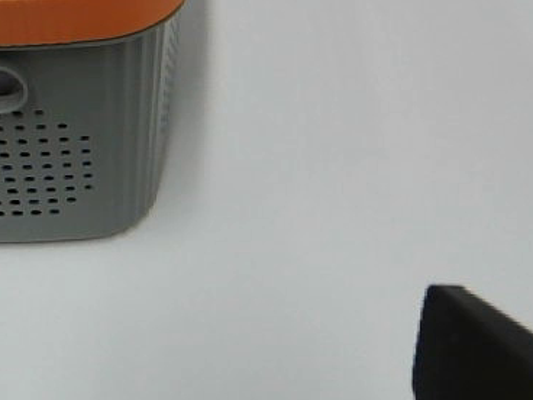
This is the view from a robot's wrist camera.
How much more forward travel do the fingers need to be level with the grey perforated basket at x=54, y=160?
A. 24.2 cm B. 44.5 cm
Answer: A
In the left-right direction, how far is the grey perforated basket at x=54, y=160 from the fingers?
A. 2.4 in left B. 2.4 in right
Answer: A
